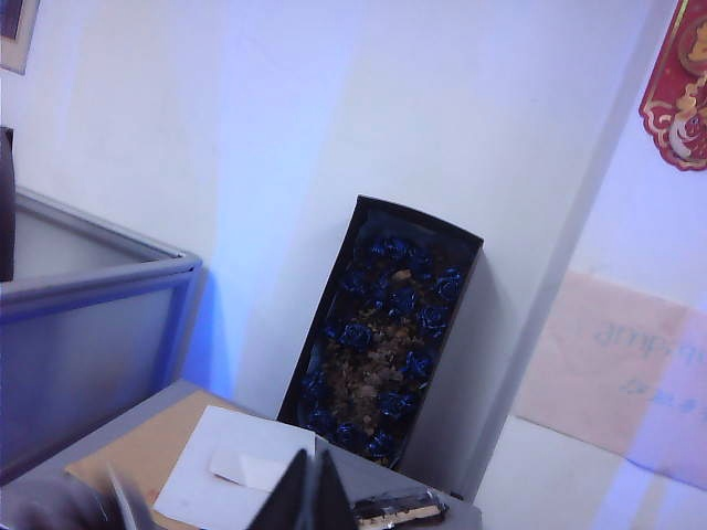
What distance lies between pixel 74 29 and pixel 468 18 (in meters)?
0.794

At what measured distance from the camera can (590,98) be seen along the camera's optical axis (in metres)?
0.793

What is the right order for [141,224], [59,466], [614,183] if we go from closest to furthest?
[59,466], [614,183], [141,224]

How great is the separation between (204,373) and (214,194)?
1.205ft

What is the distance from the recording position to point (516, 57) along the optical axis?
0.816 metres

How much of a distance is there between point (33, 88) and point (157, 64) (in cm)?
31.3

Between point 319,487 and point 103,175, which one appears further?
point 103,175

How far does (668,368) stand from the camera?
63.5cm

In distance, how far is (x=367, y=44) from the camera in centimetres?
87.7

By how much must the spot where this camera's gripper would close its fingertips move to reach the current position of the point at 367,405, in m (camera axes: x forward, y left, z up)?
(0.709, -0.021, -0.191)

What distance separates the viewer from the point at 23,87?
42.58 inches

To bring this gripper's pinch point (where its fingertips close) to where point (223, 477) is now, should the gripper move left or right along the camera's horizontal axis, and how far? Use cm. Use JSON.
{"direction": "left", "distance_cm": 13.7}

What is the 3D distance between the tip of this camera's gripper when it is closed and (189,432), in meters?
0.564

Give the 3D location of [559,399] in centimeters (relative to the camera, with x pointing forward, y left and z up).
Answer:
(67.3, -26.6, -18.1)

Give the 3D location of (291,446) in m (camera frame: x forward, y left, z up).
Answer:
(0.640, 0.087, -0.233)

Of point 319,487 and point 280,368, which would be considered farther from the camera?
point 280,368

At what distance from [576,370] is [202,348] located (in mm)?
711

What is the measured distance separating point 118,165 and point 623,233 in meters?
0.935

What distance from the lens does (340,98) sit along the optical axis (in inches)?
35.42

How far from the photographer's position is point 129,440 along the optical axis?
1.816ft

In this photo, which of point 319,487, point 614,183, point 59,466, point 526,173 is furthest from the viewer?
point 526,173

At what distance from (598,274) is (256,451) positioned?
1.574 ft

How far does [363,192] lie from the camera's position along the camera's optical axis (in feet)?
2.981

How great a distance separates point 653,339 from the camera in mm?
636

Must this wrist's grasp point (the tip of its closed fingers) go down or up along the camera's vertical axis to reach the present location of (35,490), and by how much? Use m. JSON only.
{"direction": "down", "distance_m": 0.166}

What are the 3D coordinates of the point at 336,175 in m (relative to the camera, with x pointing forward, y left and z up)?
(0.918, 0.043, 0.162)

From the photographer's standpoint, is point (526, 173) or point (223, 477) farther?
point (526, 173)
